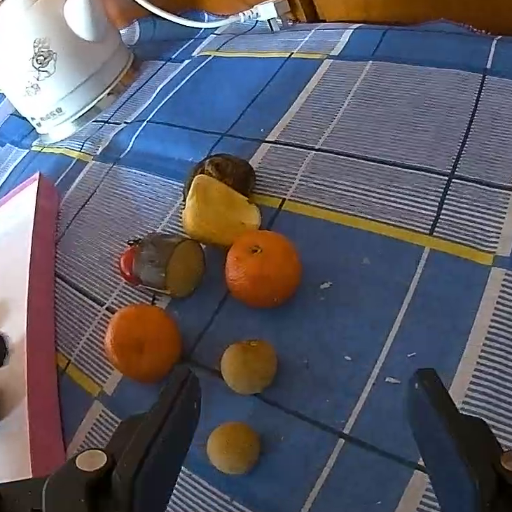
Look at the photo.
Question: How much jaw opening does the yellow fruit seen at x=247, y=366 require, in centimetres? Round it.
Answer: 3 cm.

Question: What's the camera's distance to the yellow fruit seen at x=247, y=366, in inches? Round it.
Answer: 8 in.

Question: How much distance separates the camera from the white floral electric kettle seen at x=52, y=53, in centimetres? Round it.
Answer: 34 cm.

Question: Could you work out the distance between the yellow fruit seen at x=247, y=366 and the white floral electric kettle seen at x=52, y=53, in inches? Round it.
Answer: 15 in.

